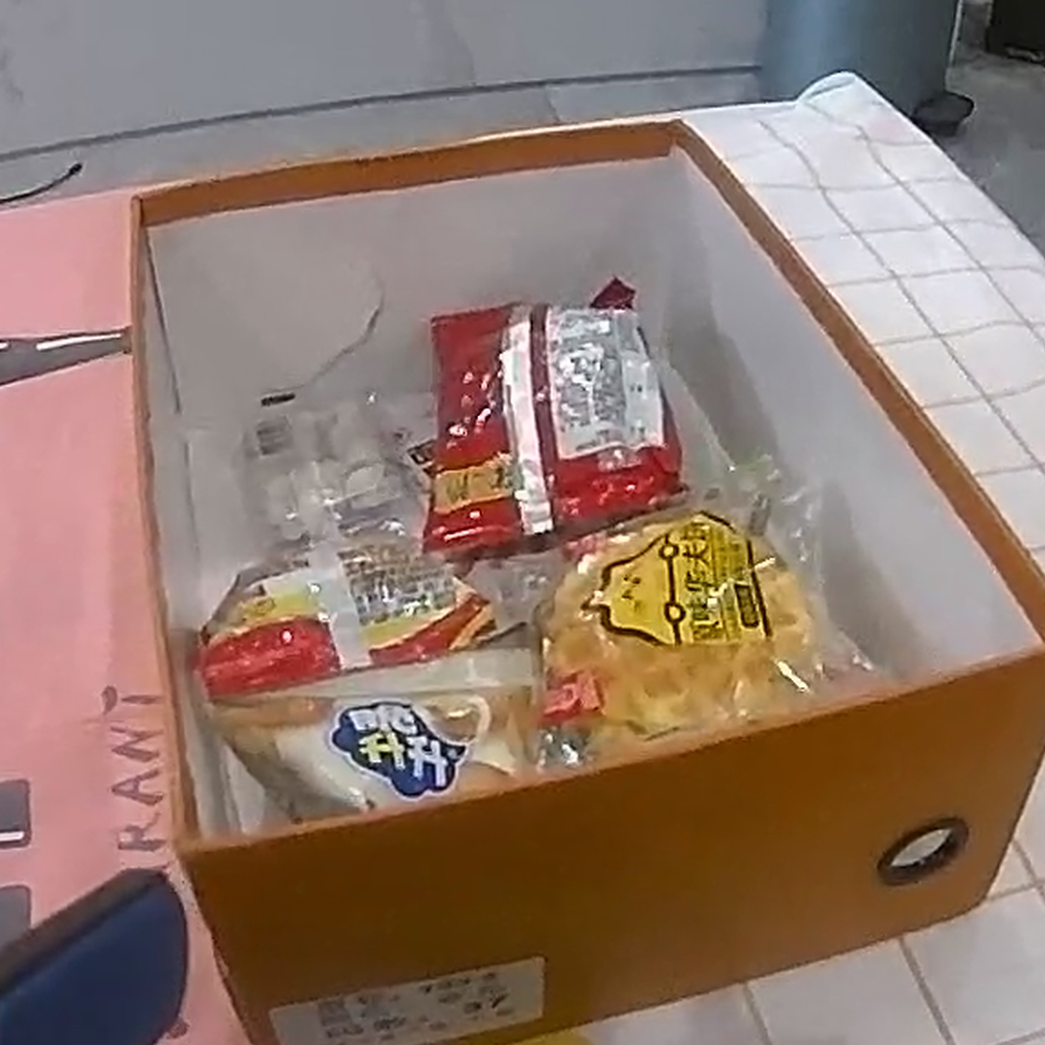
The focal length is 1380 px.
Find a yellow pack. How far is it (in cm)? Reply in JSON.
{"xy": [681, 622], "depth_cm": 40.8}
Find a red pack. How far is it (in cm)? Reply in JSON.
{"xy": [549, 422], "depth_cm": 48.6}
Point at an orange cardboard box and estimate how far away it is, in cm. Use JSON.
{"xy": [631, 887], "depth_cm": 32.2}
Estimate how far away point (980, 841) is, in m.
0.36
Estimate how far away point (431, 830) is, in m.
0.29
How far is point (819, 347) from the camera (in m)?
0.45
